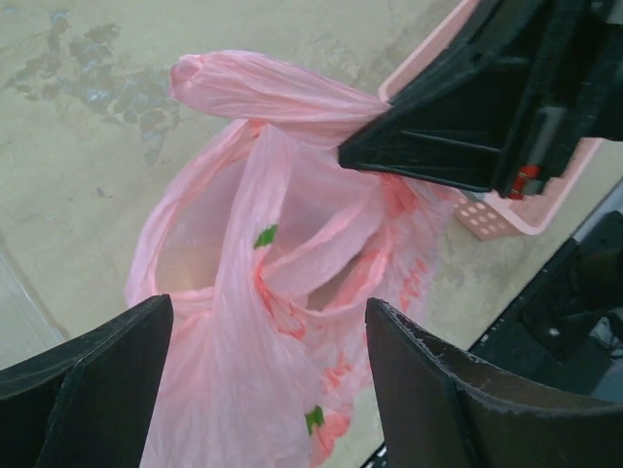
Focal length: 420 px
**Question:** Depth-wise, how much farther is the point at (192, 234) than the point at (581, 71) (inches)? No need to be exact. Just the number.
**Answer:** 9

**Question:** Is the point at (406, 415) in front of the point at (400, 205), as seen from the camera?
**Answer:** yes

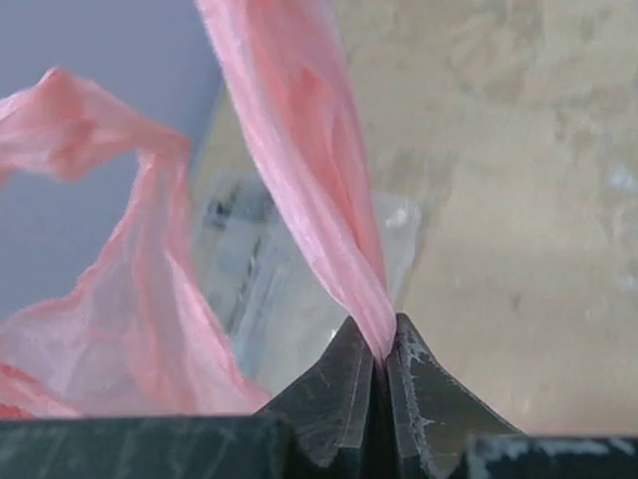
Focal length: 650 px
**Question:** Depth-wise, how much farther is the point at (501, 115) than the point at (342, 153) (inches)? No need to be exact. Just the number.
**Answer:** 14

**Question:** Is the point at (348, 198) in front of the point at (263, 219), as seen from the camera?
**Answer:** yes

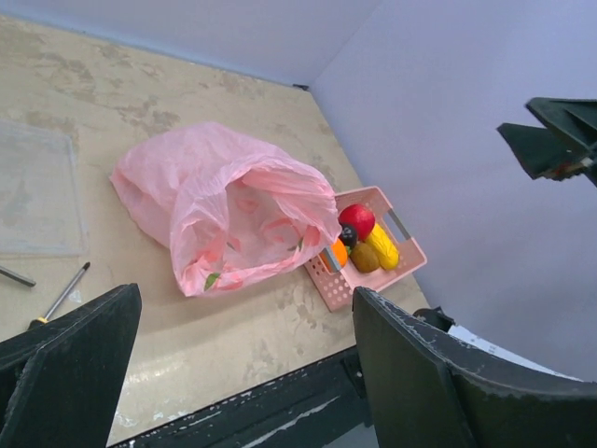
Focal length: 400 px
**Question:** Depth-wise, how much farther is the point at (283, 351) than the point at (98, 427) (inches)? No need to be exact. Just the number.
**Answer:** 21

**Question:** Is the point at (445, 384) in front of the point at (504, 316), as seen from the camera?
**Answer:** yes

